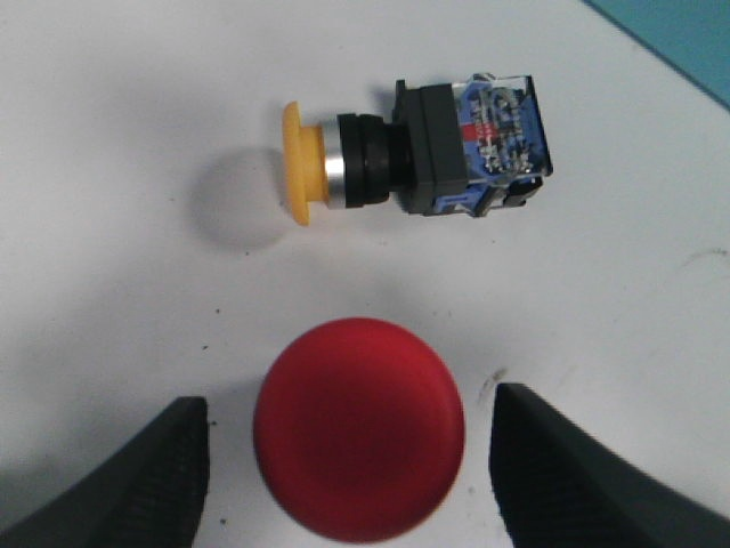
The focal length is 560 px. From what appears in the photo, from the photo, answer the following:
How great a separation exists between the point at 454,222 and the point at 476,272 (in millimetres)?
19

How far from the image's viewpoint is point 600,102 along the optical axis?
19.6 cm

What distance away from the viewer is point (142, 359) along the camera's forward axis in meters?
0.184

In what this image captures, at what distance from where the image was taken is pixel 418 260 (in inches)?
7.40

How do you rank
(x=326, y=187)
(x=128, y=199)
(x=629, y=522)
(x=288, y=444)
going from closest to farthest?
(x=629, y=522), (x=288, y=444), (x=326, y=187), (x=128, y=199)

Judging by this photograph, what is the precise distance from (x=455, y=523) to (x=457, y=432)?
8.7 centimetres

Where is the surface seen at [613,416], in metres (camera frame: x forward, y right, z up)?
(0.174, 0.077, -0.052)

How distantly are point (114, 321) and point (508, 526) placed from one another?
0.140m

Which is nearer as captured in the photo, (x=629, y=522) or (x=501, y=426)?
(x=629, y=522)

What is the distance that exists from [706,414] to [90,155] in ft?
0.726

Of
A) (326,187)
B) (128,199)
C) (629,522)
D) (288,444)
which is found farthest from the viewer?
(128,199)

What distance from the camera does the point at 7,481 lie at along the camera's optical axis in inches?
6.87

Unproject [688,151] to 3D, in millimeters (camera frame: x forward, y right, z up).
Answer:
(191, 110, 33)

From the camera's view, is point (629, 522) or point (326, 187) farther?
point (326, 187)

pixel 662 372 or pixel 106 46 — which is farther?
pixel 106 46

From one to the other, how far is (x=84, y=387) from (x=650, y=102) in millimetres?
213

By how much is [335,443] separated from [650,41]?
0.586ft

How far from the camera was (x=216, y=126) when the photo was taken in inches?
7.93

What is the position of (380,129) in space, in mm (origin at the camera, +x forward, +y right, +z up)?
(169, 5, 36)

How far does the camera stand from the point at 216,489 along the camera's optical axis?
0.568 feet

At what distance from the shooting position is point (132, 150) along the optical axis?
200mm

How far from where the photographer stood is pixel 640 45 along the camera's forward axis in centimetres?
20.0

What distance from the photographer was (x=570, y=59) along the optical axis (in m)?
0.200
